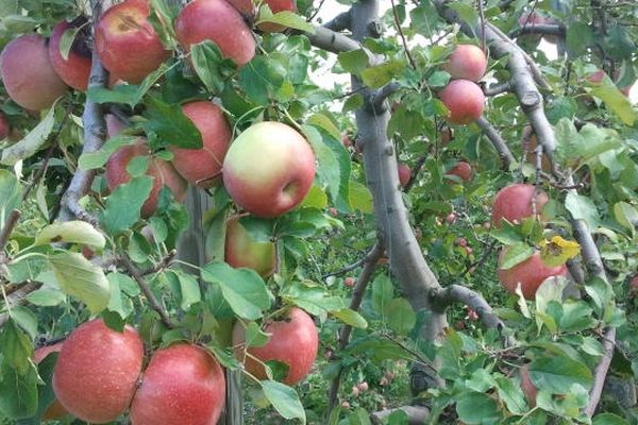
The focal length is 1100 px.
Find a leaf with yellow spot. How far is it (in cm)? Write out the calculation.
Pixel: (558, 251)
Edges: (540, 253), (580, 248)
Apparent span = sqrt((580 - 540)^2 + (253 - 248)^2) = 40 px
Physical span ≈ 4.9 cm
Distance = focal length * physical span / apparent span = 1100 * 4.9 / 40 = 134.8 cm
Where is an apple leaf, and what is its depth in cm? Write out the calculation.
Pixel: (81, 279)
Edges: (53, 255), (107, 304)
Apparent span = sqrt((107 - 53)^2 + (304 - 255)^2) = 73 px
Physical span ≈ 6.5 cm
Distance = focal length * physical span / apparent span = 1100 * 6.5 / 73 = 97.9 cm
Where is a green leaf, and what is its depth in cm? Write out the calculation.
Pixel: (71, 234)
Edges: (38, 233), (103, 236)
Apparent span = sqrt((103 - 38)^2 + (236 - 233)^2) = 65 px
Physical span ≈ 5.8 cm
Distance = focal length * physical span / apparent span = 1100 * 5.8 / 65 = 98.2 cm
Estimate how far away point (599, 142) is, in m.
1.41
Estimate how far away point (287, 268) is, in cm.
126.5
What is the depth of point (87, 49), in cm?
130.6
